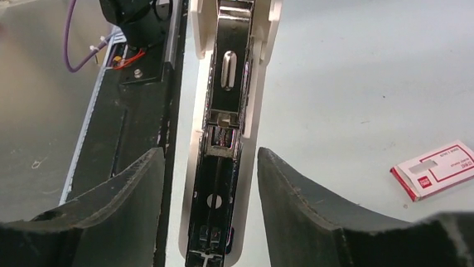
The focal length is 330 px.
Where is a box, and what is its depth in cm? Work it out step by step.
Pixel: (447, 166)
Edge pixels: (428, 152), (443, 189)
Size in pixels = sqrt((443 - 428)**2 + (189 - 152)**2) = 40 px
Real size ~ 3.8 cm
Depth = focal length * real size / size in pixels = 330 * 3.8 / 40 = 31.4 cm
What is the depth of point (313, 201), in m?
0.084
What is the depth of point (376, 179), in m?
0.338
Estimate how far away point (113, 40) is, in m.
0.601
